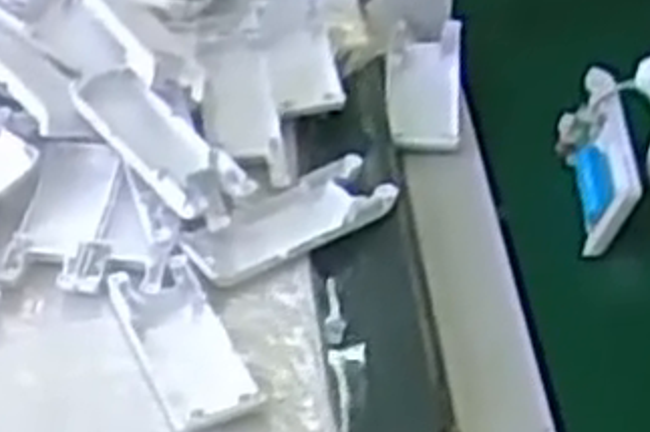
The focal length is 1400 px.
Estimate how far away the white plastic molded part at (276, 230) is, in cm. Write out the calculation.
Edge pixels: (201, 274), (395, 185)
True size ≈ 10.4 cm
Apparent size = sqrt((395 - 201)^2 + (274 - 185)^2) = 213 px
Depth = focal length * true size / apparent size = 1400 * 10.4 / 213 = 68.4 cm
